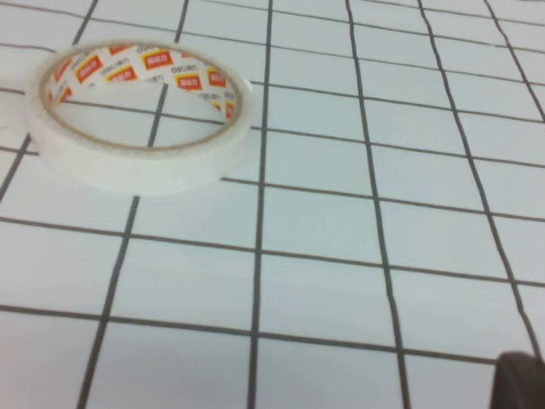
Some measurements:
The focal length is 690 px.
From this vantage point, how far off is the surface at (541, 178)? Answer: Maybe 37.4 centimetres.
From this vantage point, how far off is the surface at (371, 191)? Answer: Maybe 33.8 centimetres.
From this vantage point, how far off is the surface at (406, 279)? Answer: Maybe 29.6 centimetres.
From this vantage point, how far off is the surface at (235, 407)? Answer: Maybe 23.4 centimetres.
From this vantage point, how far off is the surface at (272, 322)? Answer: Maybe 26.4 centimetres.
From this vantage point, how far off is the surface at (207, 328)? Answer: Maybe 25.6 centimetres.
